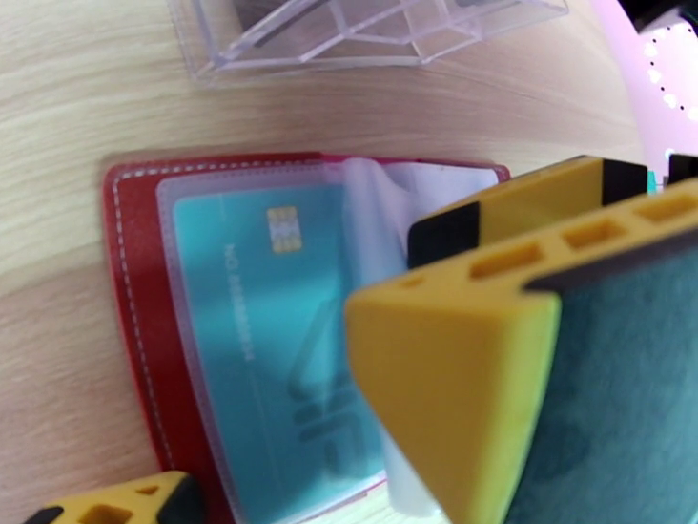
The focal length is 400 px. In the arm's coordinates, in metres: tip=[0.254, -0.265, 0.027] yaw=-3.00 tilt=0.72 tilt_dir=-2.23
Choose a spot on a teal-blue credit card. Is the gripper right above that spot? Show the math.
Teal-blue credit card: pixel (269, 324)
Where the gripper would land: (299, 474)
Offset right in the picture ~ -0.008 m
Offset up in the picture ~ 0.042 m
Picture right, in the arm's axes = (cos(yaw), sin(yaw)) = (cos(-3.00), sin(-3.00)) = (-0.990, -0.141)
Picture up, in the arm's axes = (-sin(yaw), cos(yaw)) = (0.141, -0.990)
Move = offset right * picture right + offset up * picture up = -0.008 * (-0.990, -0.141) + 0.042 * (0.141, -0.990) = (0.014, -0.040) m
Goal = tip + move = (0.254, -0.265) + (0.014, -0.040) = (0.268, -0.305) m
Distance to move = sqrt(0.014**2 + (-0.040)**2) = 0.042 m
Lined up (within 0.02 m)? 0.042 >= 0.02, so no
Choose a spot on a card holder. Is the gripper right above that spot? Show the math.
Card holder: pixel (135, 315)
Where the gripper would land: (299, 474)
Offset right in the picture ~ -0.041 m
Offset up in the picture ~ 0.044 m
Picture right, in the arm's axes = (cos(yaw), sin(yaw)) = (cos(-3.00), sin(-3.00)) = (-0.990, -0.141)
Picture up, in the arm's axes = (-sin(yaw), cos(yaw)) = (0.141, -0.990)
Move = offset right * picture right + offset up * picture up = -0.041 * (-0.990, -0.141) + 0.044 * (0.141, -0.990) = (0.047, -0.038) m
Goal = tip + move = (0.254, -0.265) + (0.047, -0.038) = (0.301, -0.303) m
Distance to move = sqrt(0.047**2 + (-0.038)**2) = 0.060 m
Lined up (within 0.02 m)? 0.060 >= 0.02, so no
